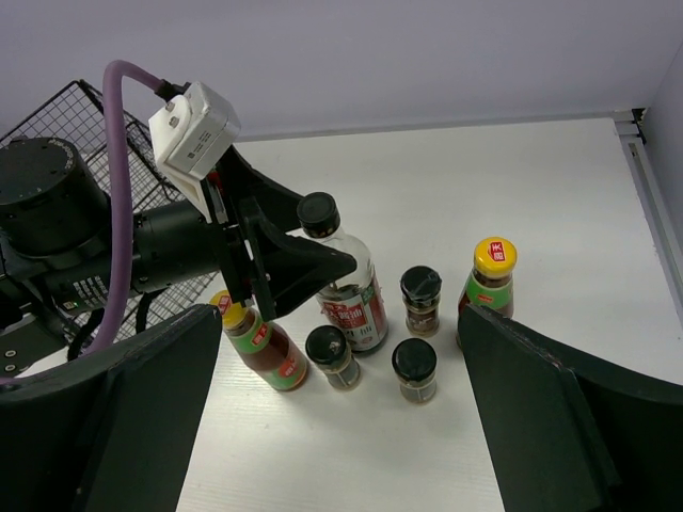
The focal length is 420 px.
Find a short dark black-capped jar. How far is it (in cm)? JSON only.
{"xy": [328, 349], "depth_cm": 40.9}
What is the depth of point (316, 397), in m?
0.490
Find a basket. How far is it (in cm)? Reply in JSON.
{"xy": [69, 116], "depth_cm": 81.1}
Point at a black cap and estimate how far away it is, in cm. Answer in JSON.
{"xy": [316, 210], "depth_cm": 31.8}
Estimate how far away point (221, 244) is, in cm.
26.1
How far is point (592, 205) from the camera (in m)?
0.551
